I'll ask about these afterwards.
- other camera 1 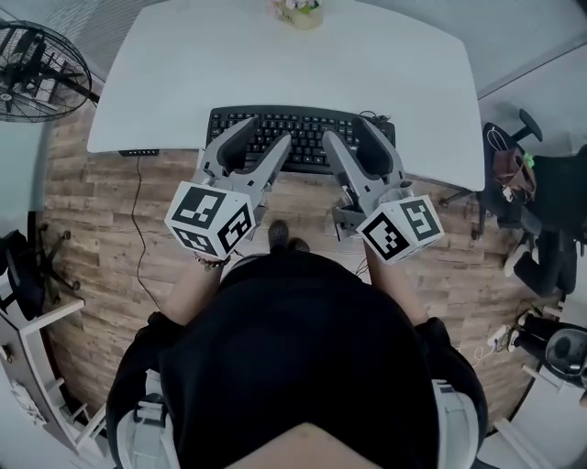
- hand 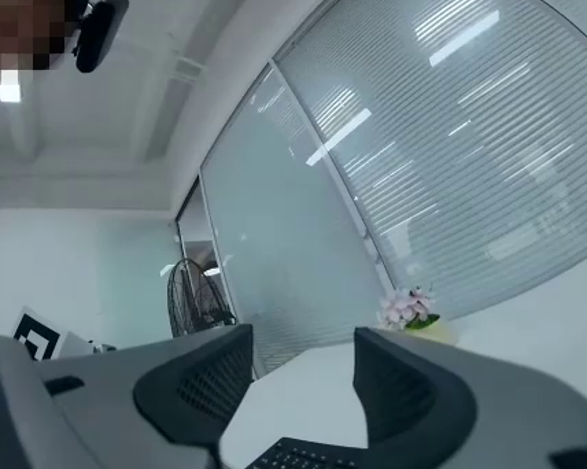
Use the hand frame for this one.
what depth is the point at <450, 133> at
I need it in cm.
49.9
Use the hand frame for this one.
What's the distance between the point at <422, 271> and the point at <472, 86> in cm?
61.5
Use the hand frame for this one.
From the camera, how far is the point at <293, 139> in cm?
94.2
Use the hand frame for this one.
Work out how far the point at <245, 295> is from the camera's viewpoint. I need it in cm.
125.5
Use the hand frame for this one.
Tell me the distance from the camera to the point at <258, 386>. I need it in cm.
59.6
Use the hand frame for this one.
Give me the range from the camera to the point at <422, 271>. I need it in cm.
58.8
